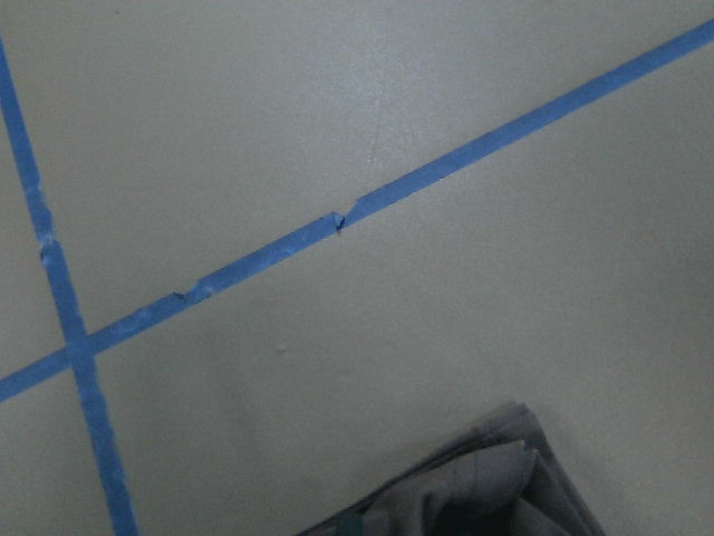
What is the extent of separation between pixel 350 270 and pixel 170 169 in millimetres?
108

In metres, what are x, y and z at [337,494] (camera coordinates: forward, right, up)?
(0.192, -0.008, -0.085)

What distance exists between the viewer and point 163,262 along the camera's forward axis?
0.778 ft

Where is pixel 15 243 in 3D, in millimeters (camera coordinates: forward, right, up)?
(251, -168, 11)

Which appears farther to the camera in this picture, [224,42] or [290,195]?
[224,42]

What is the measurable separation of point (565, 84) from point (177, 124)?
7.60 inches

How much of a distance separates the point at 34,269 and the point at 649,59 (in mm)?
309

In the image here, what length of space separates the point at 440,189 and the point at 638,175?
3.36 inches

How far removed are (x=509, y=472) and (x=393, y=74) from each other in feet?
0.624

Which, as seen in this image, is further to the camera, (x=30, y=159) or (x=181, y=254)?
(x=30, y=159)

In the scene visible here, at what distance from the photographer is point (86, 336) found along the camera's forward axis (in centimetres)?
22.8

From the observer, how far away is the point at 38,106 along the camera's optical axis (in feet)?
0.931

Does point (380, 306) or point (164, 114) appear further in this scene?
point (164, 114)

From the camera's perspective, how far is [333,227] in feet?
0.763

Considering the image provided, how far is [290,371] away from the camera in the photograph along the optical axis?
21.1 centimetres

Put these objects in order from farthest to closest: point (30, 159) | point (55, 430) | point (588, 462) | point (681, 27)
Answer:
point (30, 159) → point (681, 27) → point (55, 430) → point (588, 462)

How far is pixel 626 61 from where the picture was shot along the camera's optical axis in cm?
24.5

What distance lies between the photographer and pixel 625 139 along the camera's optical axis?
0.758 ft

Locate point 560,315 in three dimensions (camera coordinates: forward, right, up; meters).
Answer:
(0.206, 0.081, -0.020)

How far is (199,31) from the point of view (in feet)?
0.946

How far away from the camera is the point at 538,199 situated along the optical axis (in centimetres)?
22.5

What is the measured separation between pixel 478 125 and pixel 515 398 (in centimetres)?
12.5

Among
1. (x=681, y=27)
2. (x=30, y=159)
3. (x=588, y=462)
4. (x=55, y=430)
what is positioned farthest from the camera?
(x=30, y=159)
